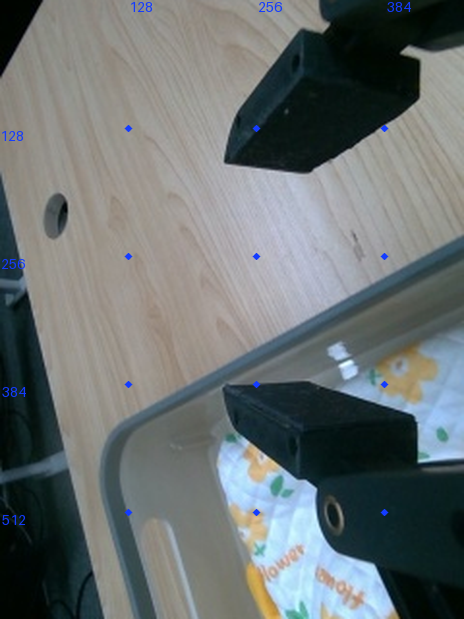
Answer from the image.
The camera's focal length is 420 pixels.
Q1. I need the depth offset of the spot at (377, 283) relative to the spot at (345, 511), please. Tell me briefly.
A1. Roughly 89 millimetres farther from the camera.

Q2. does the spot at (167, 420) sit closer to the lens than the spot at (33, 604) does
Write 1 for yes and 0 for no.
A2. 1

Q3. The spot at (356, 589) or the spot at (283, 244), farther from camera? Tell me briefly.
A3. The farther one is the spot at (283, 244).

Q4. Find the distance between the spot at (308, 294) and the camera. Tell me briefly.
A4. Looks like 267 millimetres.

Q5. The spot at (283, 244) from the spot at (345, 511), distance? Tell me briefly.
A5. About 230 millimetres, straight-line.

